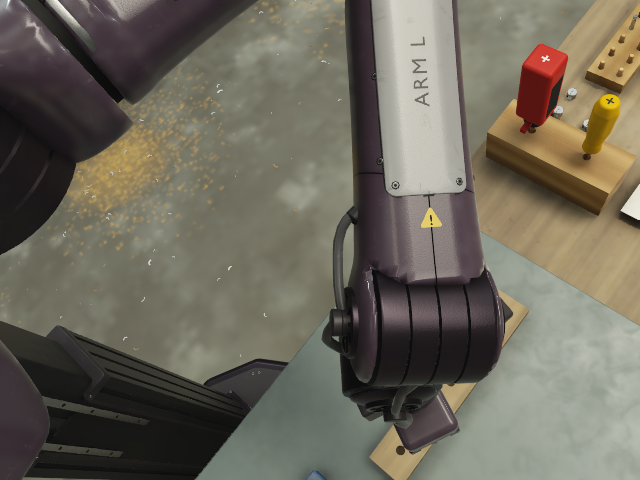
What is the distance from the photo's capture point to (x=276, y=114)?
2.00m

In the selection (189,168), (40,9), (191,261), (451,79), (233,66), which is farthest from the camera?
(233,66)

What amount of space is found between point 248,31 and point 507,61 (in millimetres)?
987

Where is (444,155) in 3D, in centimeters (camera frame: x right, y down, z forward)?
(6.6, -4.5, 29.8)

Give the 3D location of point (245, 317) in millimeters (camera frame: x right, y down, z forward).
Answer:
(-228, 237, 1719)

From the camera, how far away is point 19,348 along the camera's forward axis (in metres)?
0.63

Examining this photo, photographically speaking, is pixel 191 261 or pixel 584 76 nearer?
pixel 584 76

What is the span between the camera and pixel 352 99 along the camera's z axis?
318mm

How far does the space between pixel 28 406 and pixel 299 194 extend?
150.5 cm

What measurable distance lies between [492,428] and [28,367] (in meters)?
0.54

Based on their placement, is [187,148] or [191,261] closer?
[191,261]

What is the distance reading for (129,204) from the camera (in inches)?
78.54

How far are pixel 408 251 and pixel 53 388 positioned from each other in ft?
1.81

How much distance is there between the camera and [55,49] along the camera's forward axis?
250mm

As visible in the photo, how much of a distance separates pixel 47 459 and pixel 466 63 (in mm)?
1698

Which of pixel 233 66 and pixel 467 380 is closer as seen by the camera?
pixel 467 380

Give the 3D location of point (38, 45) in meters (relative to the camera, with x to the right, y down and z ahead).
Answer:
(-0.124, -0.085, 0.247)

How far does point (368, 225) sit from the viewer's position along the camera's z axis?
30.3cm

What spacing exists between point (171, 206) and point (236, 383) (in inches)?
31.75

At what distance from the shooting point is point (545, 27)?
189.1 centimetres

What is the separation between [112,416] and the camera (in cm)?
78.7

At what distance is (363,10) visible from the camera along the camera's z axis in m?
0.30

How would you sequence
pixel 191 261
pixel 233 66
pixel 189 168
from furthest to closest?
pixel 233 66
pixel 189 168
pixel 191 261
